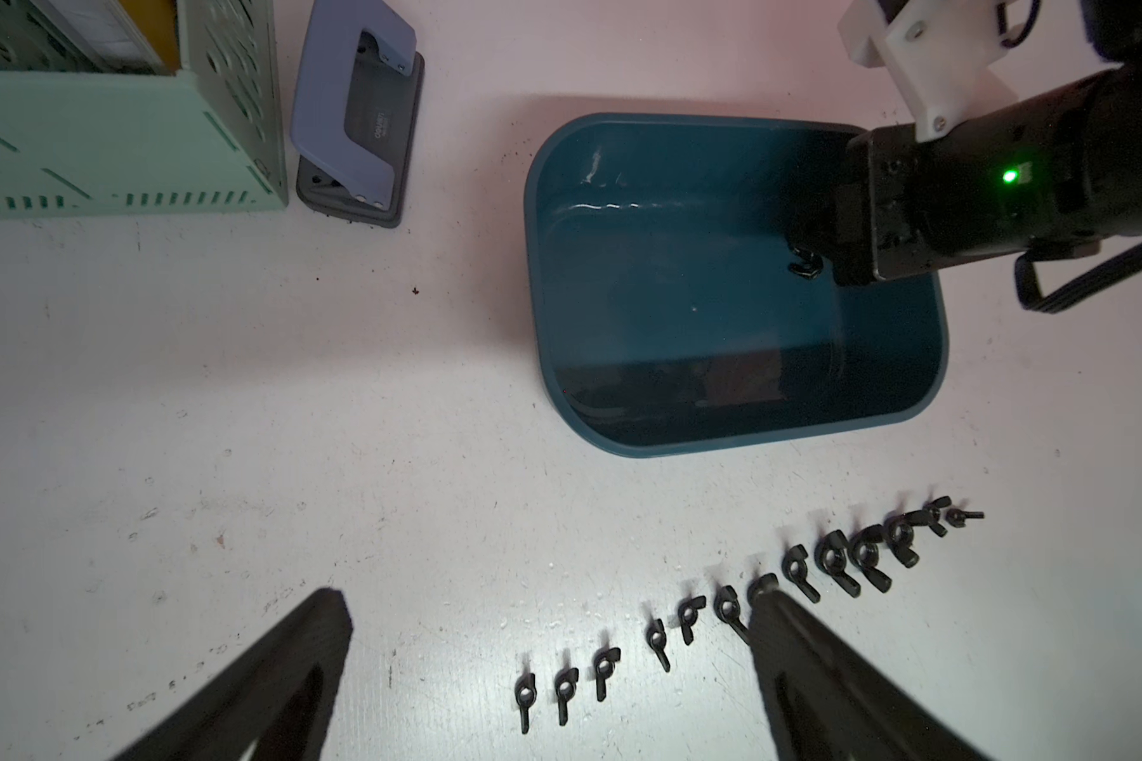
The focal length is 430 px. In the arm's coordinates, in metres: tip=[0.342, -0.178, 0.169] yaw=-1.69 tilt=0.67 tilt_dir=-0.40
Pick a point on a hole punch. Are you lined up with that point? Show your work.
Hole punch: at (358, 119)
Where the gripper would land, going straight down: (489, 515)
Offset right in the picture: about -0.079 m
Offset up in the picture: about 0.209 m
Picture right, in the arm's axes = (cos(yaw), sin(yaw)) = (cos(-1.69), sin(-1.69)) = (-0.119, -0.993)
Picture up, in the arm's axes = (-sin(yaw), cos(yaw)) = (0.993, -0.119)
Move = offset right * picture right + offset up * picture up = -0.079 * (-0.119, -0.993) + 0.209 * (0.993, -0.119) = (0.217, 0.054) m
New position = tip + move = (0.342, -0.178) + (0.217, 0.054) = (0.559, -0.124) m
Length of the move = sqrt(0.217^2 + 0.054^2) = 0.224 m
Lined up (within 0.02 m)? 0.224 >= 0.02, so no
